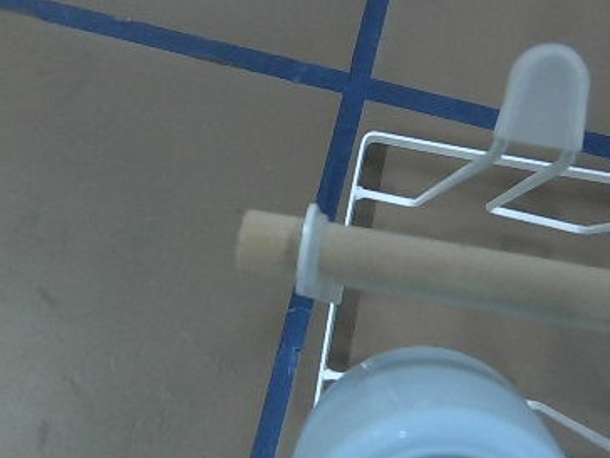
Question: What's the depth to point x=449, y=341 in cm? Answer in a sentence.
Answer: In this image, the depth of point x=449, y=341 is roughly 32.9 cm.

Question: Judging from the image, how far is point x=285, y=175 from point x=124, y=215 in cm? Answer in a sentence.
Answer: Point x=285, y=175 and point x=124, y=215 are 7.3 cm apart.

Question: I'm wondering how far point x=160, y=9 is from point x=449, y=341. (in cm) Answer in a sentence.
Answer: In the real scene, point x=449, y=341 and point x=160, y=9 are separated by 19.7 cm, point to point.

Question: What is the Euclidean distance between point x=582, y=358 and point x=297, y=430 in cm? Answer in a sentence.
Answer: Taking depth into account, point x=582, y=358 and point x=297, y=430 are 12.5 cm apart.

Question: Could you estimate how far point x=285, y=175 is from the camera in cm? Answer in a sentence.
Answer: From the viewpoint of this photo, point x=285, y=175 is 34.6 cm away.

